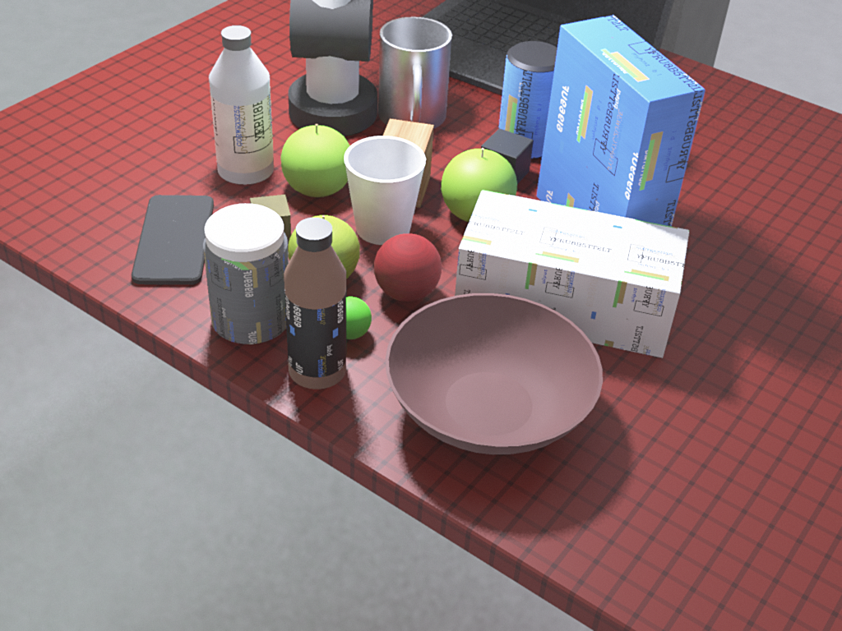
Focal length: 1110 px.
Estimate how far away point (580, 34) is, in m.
1.086
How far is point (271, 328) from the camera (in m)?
1.031
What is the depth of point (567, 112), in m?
1.131
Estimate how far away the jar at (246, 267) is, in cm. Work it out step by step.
True size ≈ 13.0 cm
Endpoints: (243, 204), (250, 343)
Size in the image = √((250 − 243)² + (343 − 204)²) = 139 px
Distance from the camera = focal length × true size ÷ size in the image = 1110 × 13.0 ÷ 139 = 103.8 cm
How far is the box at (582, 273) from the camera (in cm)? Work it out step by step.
True size ≈ 20.5 cm
Endpoints: (460, 248), (679, 294)
Size in the image = √((679 − 460)² + (294 − 248)²) = 224 px
Distance from the camera = focal length × true size ÷ size in the image = 1110 × 20.5 ÷ 224 = 101.6 cm
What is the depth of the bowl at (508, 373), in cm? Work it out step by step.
True size ≈ 18.7 cm
Endpoints: (386, 373), (602, 373)
Size in the image = 602 − 386 = 216 px
Distance from the camera = focal length × true size ÷ size in the image = 1110 × 18.7 ÷ 216 = 96.1 cm
